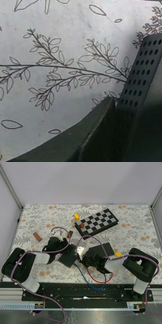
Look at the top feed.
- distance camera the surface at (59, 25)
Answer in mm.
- 150 millimeters
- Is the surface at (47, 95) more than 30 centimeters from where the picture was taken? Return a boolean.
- false
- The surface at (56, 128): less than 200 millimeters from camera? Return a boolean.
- true
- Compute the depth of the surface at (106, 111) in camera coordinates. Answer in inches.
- 5.0 inches
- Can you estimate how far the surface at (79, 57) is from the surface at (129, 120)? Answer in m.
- 0.037 meters
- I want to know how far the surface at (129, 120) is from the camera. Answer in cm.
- 14.0 centimeters
